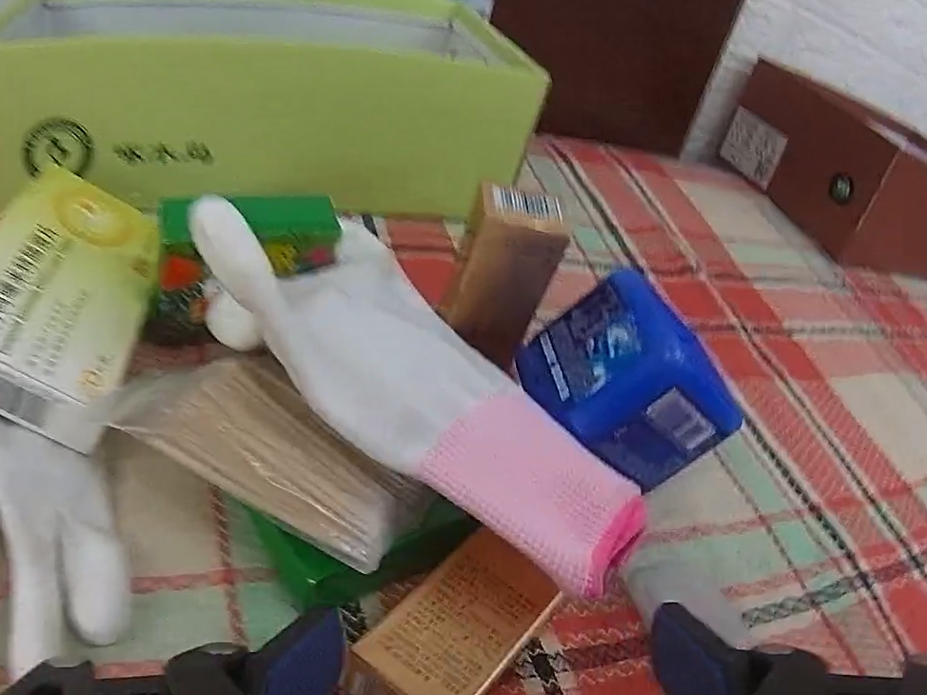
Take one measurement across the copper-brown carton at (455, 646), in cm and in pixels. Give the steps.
Real size ≈ 3.1 cm
Endpoints: (402, 598), (496, 683)
Size in the image = √((496 - 402)² + (683 - 598)²) = 127 px
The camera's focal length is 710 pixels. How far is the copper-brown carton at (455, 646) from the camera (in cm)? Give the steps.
Depth = focal length · real size / size in the image = 710 · 3.1 / 127 = 17.3 cm
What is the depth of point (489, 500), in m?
0.174
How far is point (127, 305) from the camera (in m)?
0.215
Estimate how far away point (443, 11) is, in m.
0.401
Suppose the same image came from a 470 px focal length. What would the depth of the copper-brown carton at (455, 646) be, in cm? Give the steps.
Depth = focal length · real size / size in the image = 470 · 3.1 / 127 = 11.5 cm
